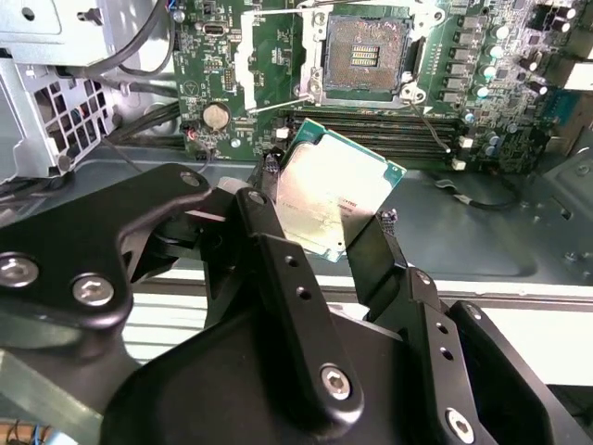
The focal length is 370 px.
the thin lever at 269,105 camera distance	29 centimeters
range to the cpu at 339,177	14 centimeters
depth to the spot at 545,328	22 centimeters
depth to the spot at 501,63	27 centimeters
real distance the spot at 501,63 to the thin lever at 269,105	18 centimeters
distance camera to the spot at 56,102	24 centimeters
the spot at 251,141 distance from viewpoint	31 centimeters
